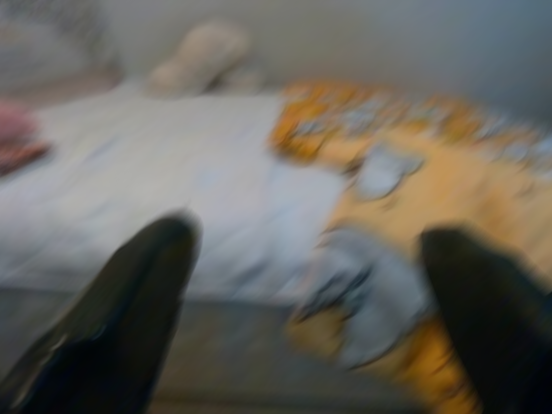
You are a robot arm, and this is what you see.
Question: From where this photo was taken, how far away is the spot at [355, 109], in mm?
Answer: It's about 1159 mm away.

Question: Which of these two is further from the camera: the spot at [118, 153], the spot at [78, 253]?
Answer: The spot at [118, 153] is the more distant one.

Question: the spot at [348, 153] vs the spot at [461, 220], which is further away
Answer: The spot at [348, 153] is the more distant one.

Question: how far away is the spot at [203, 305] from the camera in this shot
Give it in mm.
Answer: The camera is 501 mm from the spot at [203, 305].

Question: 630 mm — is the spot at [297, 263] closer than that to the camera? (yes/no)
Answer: Yes.

